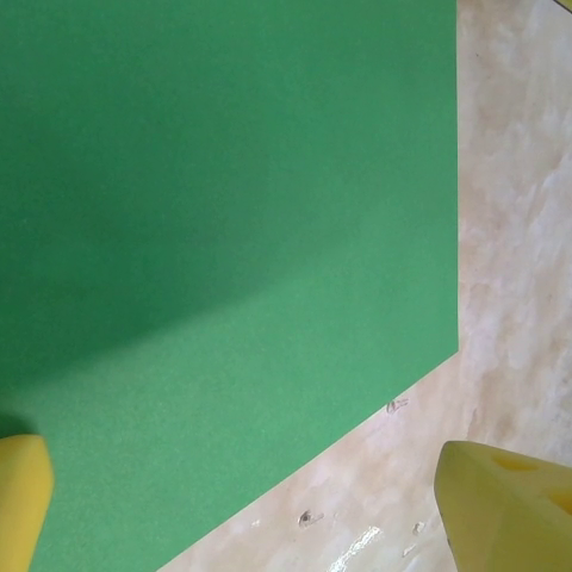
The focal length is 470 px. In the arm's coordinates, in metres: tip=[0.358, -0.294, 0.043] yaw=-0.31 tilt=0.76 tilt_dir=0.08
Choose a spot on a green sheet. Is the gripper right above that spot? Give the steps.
Green sheet: at (161, 221)
Going straight down, the gripper lands at: (174, 418)
Offset right in the picture ≈ -0.001 m
Offset up in the picture ≈ 0.047 m
Picture right, in the arm's axes = (cos(yaw), sin(yaw)) = (cos(-0.31), sin(-0.31)) = (0.952, -0.305)
Picture up, in the arm's axes = (-sin(yaw), cos(yaw)) = (0.305, 0.952)
Move = offset right * picture right + offset up * picture up = -0.001 * (0.952, -0.305) + 0.047 * (0.305, 0.952) = (0.013, 0.045) m
Goal = tip + move = (0.358, -0.294) + (0.013, 0.045) = (0.371, -0.249) m
Distance to move = sqrt(0.013^2 + 0.045^2) = 0.047 m
Lined up (within 0.02 m)? 0.047 >= 0.02, so no
